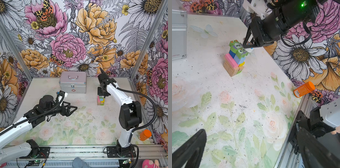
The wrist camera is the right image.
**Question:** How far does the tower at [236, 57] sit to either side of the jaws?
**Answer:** 2.4 in to the left or so.

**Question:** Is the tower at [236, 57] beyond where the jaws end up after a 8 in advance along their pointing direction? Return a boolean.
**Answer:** True

